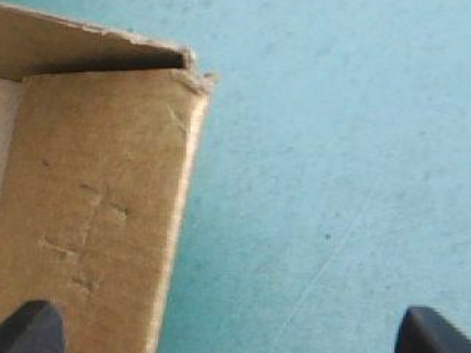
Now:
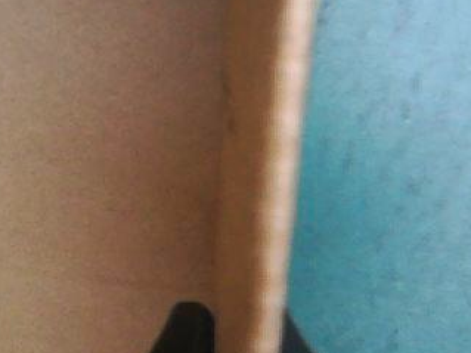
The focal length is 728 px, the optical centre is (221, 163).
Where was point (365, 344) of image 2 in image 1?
out of view
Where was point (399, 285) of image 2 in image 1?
[193, 331]
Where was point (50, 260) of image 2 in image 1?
out of view
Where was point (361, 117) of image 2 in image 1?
hidden
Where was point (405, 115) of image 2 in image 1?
[192, 222]
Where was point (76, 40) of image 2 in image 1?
out of view
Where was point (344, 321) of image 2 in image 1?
out of view
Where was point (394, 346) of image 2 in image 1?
out of view
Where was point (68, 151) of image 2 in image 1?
out of view
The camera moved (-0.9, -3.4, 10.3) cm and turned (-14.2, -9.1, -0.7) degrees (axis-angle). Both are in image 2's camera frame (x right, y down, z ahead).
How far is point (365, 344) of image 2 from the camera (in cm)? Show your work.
Match in image 1: out of view, so can't triangulate
Depth by eye ≈ 17.6 cm
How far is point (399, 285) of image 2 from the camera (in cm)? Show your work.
Match in image 1: (193, 331)
Lens distortion: small
Corrected for the turn = (193, 331) rotated by (14.2, 9.1, 0.7) degrees = (308, 148)
Shift in y = 148 − 285 = -137 px
Pixels from centre = 148 − 163 = -15 px
Depth = (focal length × move down − pixels from centre × move ahead) ÷ shift = (728 × (-3.4) − (-15) × 10.3) ÷ (-137) = (-2475.2 − (-154.5)) ÷ (-137) = -2320.7 ÷ (-137) = 16.9 cm
